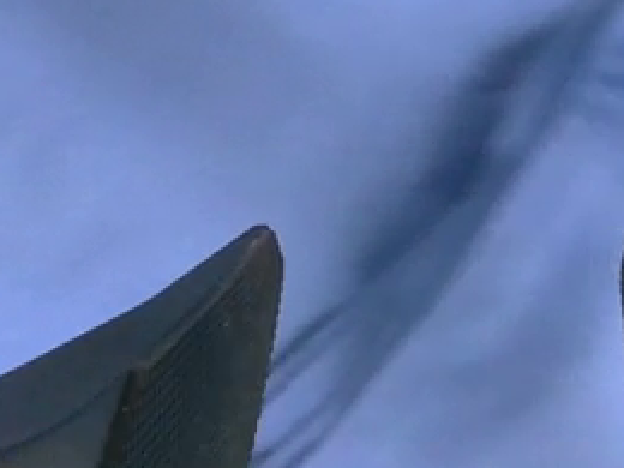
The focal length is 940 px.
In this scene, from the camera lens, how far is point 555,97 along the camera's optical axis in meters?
0.220

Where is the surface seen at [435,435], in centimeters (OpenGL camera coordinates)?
(3.6, -5.7, -27.2)

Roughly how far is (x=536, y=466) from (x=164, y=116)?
146mm

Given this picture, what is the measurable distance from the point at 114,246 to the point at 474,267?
91 mm

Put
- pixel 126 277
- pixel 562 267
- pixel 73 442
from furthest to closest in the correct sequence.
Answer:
pixel 126 277 > pixel 562 267 > pixel 73 442

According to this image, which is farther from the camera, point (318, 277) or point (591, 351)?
point (318, 277)

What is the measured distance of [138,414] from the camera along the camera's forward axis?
0.093m

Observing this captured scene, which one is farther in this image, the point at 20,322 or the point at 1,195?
the point at 20,322

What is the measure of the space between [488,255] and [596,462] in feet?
0.267

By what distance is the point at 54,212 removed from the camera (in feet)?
0.786

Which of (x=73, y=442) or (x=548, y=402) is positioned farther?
(x=548, y=402)

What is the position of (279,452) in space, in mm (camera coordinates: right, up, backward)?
(-8, -65, -294)

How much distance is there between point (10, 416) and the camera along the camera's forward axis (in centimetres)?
8.5

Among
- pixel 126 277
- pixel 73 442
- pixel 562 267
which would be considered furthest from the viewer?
pixel 126 277

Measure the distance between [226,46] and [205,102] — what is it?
15 millimetres

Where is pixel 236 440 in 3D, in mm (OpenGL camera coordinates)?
(-10, -27, -132)

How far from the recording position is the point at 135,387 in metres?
0.093

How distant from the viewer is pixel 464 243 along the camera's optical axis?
0.783 ft

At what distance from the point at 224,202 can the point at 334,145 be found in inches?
1.24

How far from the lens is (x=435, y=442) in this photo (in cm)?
27.5

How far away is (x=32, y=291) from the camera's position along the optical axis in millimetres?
251

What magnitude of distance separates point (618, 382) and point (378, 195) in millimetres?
81

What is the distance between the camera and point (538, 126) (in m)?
0.220
